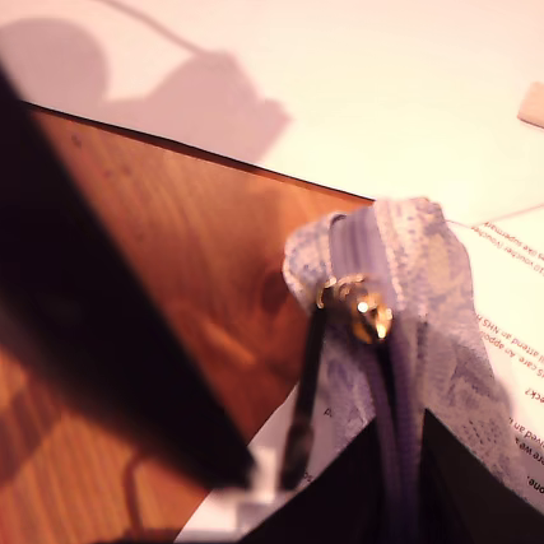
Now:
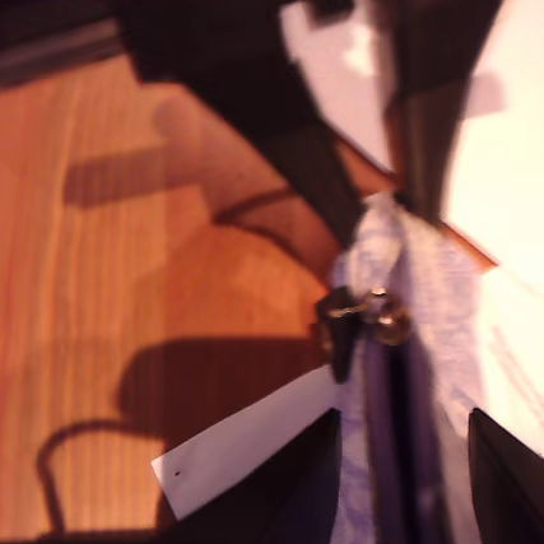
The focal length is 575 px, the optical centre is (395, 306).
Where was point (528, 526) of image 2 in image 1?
on the gripper
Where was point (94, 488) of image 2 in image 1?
out of view
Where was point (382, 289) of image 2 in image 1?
moved
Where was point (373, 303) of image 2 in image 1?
moved
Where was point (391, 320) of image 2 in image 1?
moved
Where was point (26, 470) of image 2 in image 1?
out of view
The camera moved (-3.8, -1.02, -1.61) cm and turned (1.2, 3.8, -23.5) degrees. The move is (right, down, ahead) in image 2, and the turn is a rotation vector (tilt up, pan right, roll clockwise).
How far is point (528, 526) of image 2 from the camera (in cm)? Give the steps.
Same point in image 1: it moves with the camera, so can't triangulate
Depth ≈ 9.0 cm
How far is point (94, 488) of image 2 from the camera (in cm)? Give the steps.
Same point in image 1: out of view, so can't triangulate
Depth ≈ 18.7 cm
